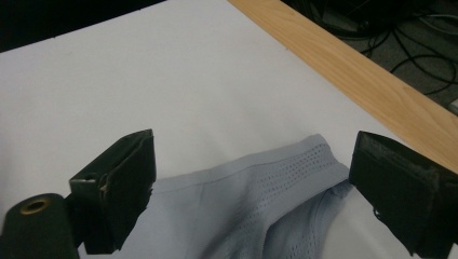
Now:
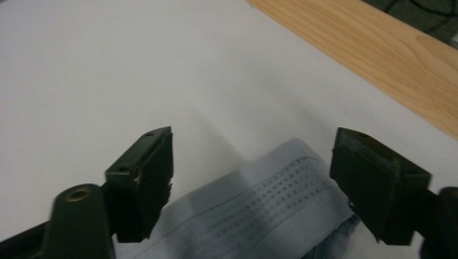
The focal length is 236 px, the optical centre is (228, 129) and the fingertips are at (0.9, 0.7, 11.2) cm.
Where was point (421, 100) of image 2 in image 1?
[402, 130]
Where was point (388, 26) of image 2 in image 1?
[383, 77]
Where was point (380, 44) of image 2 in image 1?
[376, 88]
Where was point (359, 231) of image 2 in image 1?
[351, 196]
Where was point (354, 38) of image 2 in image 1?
[358, 81]
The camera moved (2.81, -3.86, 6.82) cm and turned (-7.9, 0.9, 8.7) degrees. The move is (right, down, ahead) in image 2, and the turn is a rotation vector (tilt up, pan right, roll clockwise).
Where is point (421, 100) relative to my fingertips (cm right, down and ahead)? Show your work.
Same point in image 1: (402, 130)
Lens distortion: small
Without the rotation = (402, 130) rotated by (7.9, -0.9, -8.7) degrees = (395, 71)
Disparity in y = 71 - 100 = -29 px
Pixels from centre = 71 - 129 = -58 px
Depth = (focal length * move down - pixels from centre * move ahead) / disparity = (236 * (-3.86) - (-58) * 6.82) / (-29) = (-910.96 - (-395.56)) / (-29) = -515.4 / (-29) = 17.8 cm
Right of the camera: about 14.8 cm
Down from the camera: about -2.2 cm
From the fingertips = (right, down, depth) - fingertips = (14.8, -2.2, 17.8) - (0.9, 0.7, 11.2) = (13.9, -2.9, 6.6) cm
If I closed now, would that point be between the fingertips? no
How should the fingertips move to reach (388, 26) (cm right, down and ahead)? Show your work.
Same point in image 1: (383, 77)
Lens distortion: small
Without the rotation = (383, 77) rotated by (7.9, -0.9, -8.7) degrees = (373, 18)
Disparity in x = 373 - 388 = -15 px
Pixels from centre = 373 - 228 = 145 px
Depth = (focal length * move right - pixels from centre * move ahead) / disparity = (236 * 2.81 - 145 * 6.82) / (-15) = (663.16 - 988.9) / (-15) = -325.74 / (-15) = 21.7 cm
Right of the camera: about 14.9 cm
Down from the camera: about -9.6 cm
From the fingertips = (right, down, depth) - fingertips = (14.9, -9.6, 21.7) - (0.9, 0.7, 11.2) = (14.0, -10.3, 10.5) cm
If I closed now, would that point be between the fingertips? no
